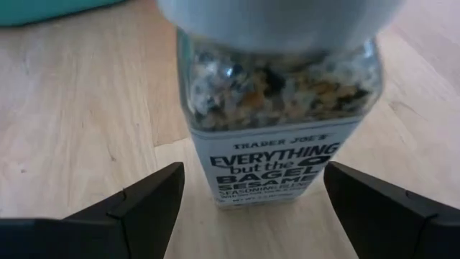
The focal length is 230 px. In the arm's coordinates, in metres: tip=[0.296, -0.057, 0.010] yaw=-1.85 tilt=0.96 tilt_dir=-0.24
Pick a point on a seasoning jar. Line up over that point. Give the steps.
Seasoning jar: pixel (277, 108)
Going straight down, the gripper lands at: (253, 179)
Error right in the image ≈ 0.003 m
Error up in the image ≈ -0.014 m (measured parallel to the ground, though from here the point appears above the landing spot)
Image right, in the arm's axes = (cos(yaw), sin(yaw)) = (cos(-1.85), sin(-1.85)) = (-0.276, -0.961)
Image up, in the arm's axes = (-sin(yaw), cos(yaw)) = (0.961, -0.276)
Move = error right * image right + error up * image up = 0.003 * (-0.276, -0.961) + (-0.014) * (0.961, -0.276) = (-0.014, 0.001) m
Goal = tip + move = (0.296, -0.057) + (-0.014, 0.001) = (0.282, -0.056) m
Distance to move = sqrt((-0.014)^2 + 0.001^2) = 0.014 m
Lined up already (within 0.02 m)? 0.014 < 0.02, so yes
